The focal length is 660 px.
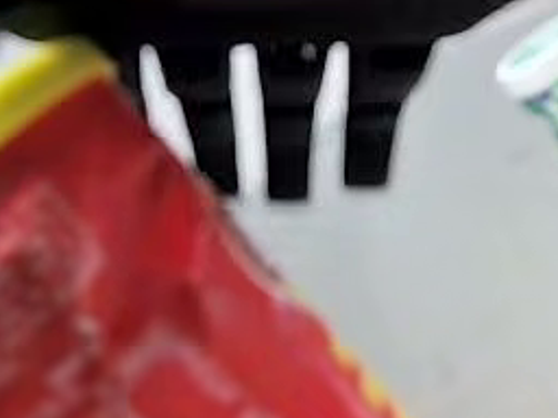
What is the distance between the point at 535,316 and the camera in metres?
0.31

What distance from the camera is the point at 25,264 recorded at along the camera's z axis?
9.3 centimetres

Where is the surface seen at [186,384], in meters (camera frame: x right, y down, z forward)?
(-0.013, 0.025, 0.092)

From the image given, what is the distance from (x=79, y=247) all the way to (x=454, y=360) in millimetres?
271

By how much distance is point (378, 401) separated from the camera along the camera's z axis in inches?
4.80

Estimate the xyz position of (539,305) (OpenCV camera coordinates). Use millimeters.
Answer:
(121, 45, 311)

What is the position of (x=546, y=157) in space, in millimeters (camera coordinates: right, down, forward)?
(177, -34, 438)

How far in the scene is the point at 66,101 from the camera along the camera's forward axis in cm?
9.8

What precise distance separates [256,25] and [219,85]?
0.02 metres

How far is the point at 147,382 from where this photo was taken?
0.09 m

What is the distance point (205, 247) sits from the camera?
105 millimetres

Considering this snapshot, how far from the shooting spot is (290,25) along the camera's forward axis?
0.07 m

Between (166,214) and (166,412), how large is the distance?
0.098 ft

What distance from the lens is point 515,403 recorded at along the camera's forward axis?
270 millimetres

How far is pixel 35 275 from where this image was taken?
0.305ft

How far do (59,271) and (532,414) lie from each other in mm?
219
